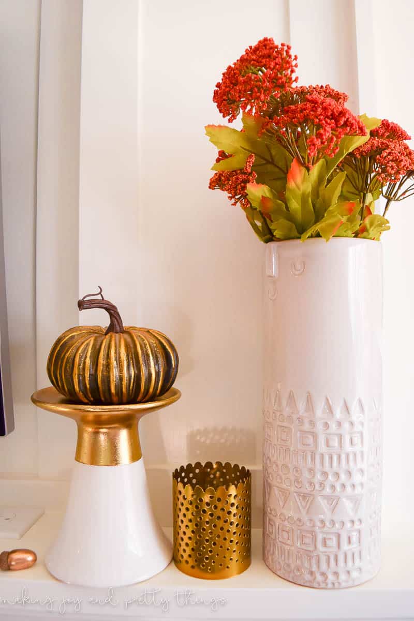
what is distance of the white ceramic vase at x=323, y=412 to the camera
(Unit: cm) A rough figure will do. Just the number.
52
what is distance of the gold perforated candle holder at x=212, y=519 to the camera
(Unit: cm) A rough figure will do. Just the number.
55
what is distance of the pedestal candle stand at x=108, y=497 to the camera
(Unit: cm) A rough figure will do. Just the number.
54
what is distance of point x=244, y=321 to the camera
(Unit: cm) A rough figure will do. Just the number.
66
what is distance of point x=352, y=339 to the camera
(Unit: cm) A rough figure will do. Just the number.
52
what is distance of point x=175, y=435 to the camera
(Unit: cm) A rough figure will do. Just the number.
66
